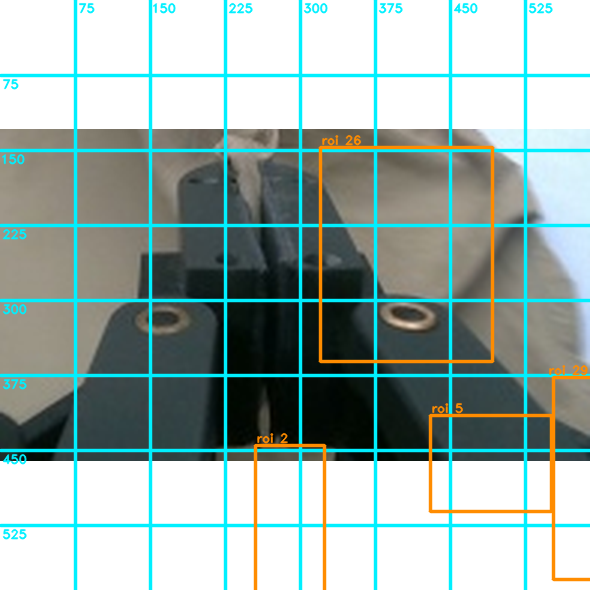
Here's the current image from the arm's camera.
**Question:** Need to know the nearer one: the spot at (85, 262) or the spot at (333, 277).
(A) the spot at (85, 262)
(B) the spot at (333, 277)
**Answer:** B

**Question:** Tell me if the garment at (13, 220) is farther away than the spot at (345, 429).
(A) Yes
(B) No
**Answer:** A

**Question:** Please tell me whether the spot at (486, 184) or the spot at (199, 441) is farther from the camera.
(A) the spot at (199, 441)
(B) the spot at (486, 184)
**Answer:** B

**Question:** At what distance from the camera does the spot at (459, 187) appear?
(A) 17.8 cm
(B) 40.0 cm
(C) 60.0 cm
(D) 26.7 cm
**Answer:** D

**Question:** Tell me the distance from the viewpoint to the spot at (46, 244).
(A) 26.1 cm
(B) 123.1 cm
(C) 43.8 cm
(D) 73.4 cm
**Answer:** A

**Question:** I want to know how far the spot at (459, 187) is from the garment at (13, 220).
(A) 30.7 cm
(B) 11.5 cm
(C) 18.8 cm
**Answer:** C

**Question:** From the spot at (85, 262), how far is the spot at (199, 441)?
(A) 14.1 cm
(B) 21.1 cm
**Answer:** B

